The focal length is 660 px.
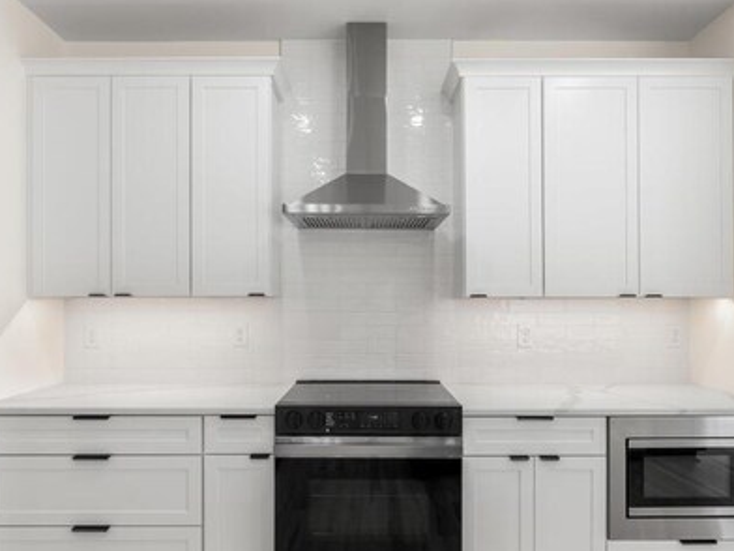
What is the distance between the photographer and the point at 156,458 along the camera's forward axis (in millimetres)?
2833

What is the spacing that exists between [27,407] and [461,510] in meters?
1.91

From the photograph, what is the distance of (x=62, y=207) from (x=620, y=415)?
277 centimetres

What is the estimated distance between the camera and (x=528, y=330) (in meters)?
3.61

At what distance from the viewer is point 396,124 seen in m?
3.66

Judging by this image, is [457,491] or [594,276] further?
[594,276]

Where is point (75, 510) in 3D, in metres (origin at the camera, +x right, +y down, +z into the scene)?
(-1.26, 1.02, 2.82)

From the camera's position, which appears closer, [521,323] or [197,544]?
[197,544]

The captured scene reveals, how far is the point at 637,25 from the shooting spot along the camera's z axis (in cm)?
349

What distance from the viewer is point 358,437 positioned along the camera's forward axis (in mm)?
2727

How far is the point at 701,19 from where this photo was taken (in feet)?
11.3

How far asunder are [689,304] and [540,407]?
1351mm

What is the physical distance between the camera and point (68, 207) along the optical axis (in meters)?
3.24

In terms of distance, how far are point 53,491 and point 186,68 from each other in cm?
205

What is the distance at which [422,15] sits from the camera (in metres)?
3.38

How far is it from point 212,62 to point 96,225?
0.98m

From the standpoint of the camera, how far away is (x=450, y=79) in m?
3.47

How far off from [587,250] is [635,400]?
0.75 metres

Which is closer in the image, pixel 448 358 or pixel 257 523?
pixel 257 523

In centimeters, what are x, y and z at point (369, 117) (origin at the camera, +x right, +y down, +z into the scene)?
(1, -81, 342)

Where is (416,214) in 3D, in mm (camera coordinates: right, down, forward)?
(233, -283, 3118)
